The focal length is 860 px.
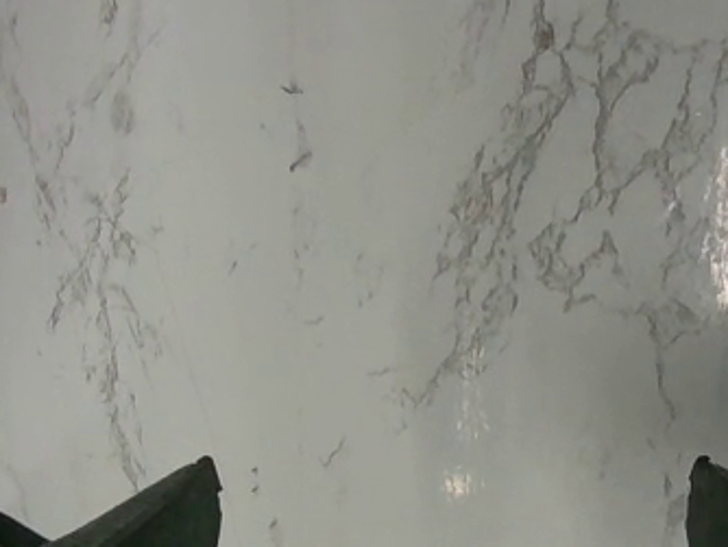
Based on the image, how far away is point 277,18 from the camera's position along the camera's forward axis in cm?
22.7

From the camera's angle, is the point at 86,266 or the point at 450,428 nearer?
the point at 450,428

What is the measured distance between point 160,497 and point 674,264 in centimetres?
10.0

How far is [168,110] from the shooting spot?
0.264m

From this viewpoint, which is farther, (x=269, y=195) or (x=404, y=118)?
(x=269, y=195)

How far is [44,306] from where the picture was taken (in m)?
0.334

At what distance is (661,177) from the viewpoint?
0.517ft

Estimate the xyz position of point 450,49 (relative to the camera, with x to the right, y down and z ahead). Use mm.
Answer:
(19, -48, 190)

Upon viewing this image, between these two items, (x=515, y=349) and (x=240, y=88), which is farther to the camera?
(x=240, y=88)

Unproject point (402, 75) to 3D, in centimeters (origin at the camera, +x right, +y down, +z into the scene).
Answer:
(0.9, -4.5, 20.0)

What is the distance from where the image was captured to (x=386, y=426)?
0.214m

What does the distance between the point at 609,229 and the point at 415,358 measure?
0.061 m

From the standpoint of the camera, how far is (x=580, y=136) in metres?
0.169

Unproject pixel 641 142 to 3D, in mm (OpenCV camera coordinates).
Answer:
(53, -25, 160)

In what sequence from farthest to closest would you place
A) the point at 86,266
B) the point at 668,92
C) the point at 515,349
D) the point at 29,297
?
1. the point at 29,297
2. the point at 86,266
3. the point at 515,349
4. the point at 668,92

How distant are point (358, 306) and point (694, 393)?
90mm

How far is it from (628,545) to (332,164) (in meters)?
0.116

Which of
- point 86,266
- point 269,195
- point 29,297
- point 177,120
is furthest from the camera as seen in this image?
point 29,297

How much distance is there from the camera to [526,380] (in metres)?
0.183

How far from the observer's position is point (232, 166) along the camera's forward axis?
24.6 cm

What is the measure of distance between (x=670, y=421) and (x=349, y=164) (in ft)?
0.327

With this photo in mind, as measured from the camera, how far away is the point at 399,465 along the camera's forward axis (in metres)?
0.212

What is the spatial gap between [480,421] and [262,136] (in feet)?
0.321
